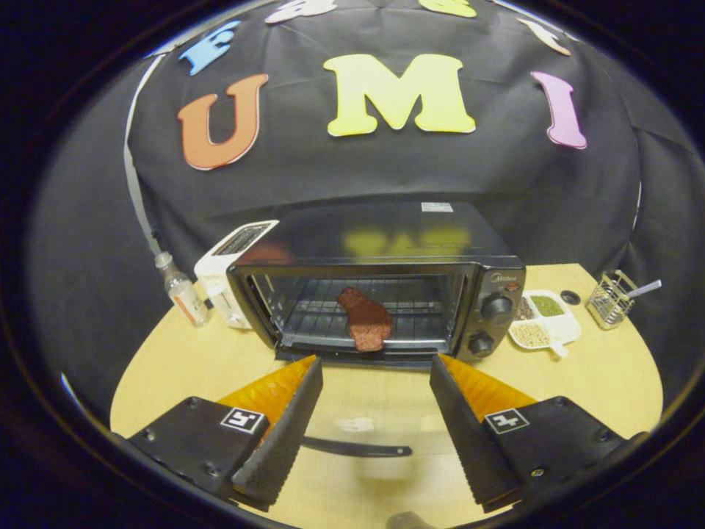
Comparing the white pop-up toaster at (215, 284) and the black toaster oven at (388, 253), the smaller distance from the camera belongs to the black toaster oven.
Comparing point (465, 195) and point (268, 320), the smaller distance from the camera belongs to point (268, 320).
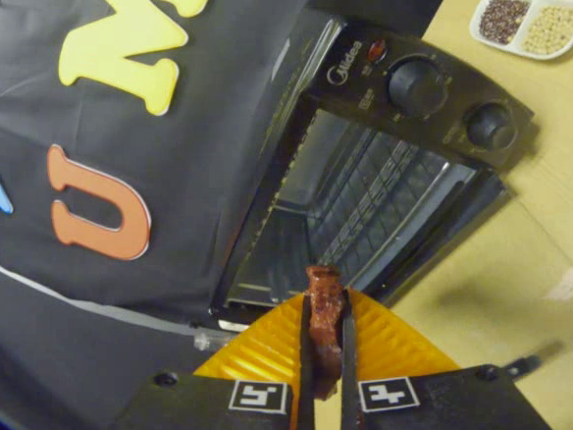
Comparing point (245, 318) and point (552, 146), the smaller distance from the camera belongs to point (552, 146).
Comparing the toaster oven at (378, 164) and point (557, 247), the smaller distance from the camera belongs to point (557, 247).
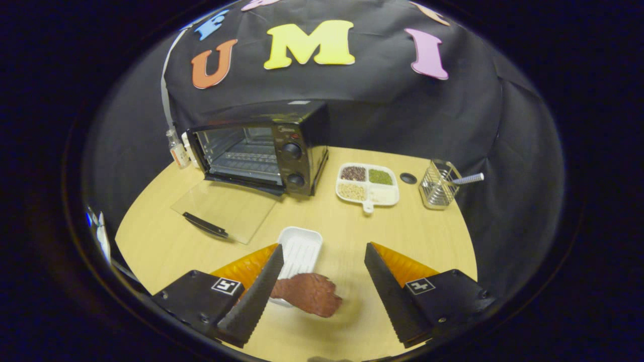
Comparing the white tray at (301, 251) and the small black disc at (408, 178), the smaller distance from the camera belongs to the white tray.
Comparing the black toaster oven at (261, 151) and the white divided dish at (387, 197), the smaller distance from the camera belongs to the white divided dish.
